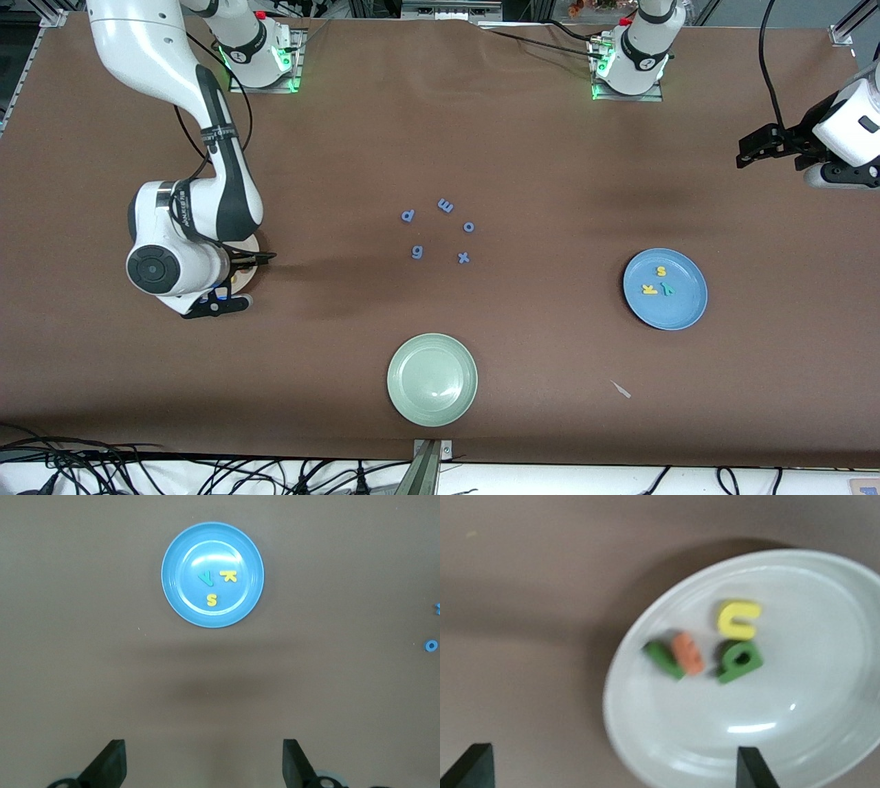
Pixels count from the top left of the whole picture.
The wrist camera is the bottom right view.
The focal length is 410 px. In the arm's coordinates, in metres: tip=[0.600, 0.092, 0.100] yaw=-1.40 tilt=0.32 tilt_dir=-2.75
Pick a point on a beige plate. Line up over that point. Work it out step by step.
Beige plate: at (835, 700)
Where the gripper would land: (615, 651)
Offset right in the image ≈ 0.153 m
Offset up in the image ≈ -0.059 m
Image right, in the arm's axes = (cos(yaw), sin(yaw)) = (cos(-1.40), sin(-1.40)) = (0.170, -0.985)
Image up, in the arm's axes = (-sin(yaw), cos(yaw)) = (0.985, 0.170)
Move = offset right · image right + offset up · image up = 0.153 · (0.170, -0.985) + (-0.059) · (0.985, 0.170) = (-0.032, -0.161) m
Target = tip + move = (0.600, 0.092) + (-0.032, -0.161) = (0.568, -0.069) m
Distance to move = √((-0.032)² + (-0.161)²) = 0.164 m
Lined up before the move (within 0.02 m)? 0.164 ≥ 0.02, so no
